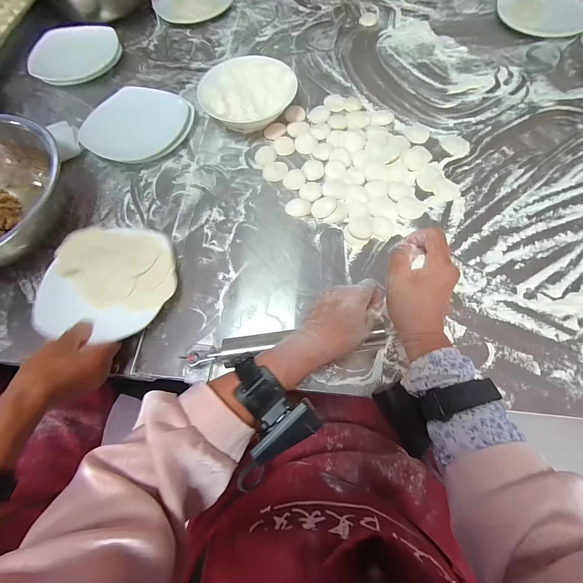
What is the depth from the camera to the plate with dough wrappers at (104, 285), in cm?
43.6
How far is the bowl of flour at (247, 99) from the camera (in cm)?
56.5
